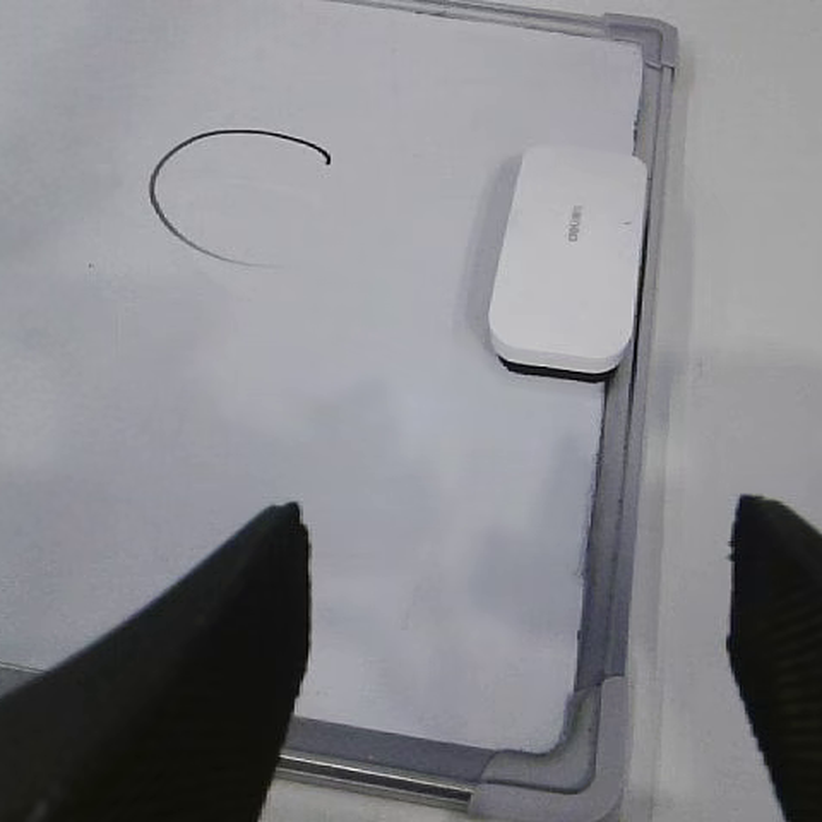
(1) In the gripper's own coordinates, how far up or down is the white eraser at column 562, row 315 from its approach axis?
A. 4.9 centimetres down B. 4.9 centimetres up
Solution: A. 4.9 centimetres down
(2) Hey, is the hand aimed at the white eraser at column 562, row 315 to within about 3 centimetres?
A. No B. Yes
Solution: A. No
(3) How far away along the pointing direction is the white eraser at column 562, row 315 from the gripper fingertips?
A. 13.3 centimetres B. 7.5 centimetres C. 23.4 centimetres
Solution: C. 23.4 centimetres
